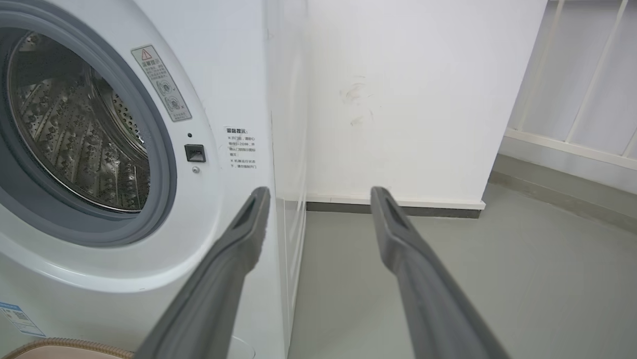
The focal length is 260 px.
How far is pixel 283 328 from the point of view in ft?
1.47

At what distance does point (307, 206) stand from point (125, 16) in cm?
86.3

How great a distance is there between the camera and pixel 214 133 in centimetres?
28.0

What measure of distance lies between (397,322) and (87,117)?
963 mm

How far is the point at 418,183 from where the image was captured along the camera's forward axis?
974mm

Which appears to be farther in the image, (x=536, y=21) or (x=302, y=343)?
(x=536, y=21)

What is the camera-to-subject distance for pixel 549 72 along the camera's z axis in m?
1.17

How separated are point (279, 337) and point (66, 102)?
2.396 ft

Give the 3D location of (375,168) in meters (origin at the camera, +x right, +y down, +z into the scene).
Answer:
(0.213, -0.043, 0.959)

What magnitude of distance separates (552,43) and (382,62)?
3.167ft

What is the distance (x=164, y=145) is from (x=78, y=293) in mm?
358

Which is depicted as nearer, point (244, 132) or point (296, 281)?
point (244, 132)

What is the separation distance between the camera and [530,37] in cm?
74.1

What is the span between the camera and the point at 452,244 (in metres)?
0.89

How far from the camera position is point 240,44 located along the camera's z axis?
23.9 cm

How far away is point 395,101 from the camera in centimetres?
84.7

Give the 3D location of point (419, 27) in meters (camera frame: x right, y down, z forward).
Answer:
(0.296, -0.445, 0.746)

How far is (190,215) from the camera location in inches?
14.17

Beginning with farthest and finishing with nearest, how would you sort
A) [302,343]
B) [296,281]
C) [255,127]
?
1. [296,281]
2. [302,343]
3. [255,127]

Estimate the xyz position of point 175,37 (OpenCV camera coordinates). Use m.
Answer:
(-0.136, -0.134, 0.238)

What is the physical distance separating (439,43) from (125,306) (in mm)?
997

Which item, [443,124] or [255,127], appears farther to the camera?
[443,124]

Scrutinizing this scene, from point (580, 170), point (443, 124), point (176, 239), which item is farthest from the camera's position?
point (580, 170)
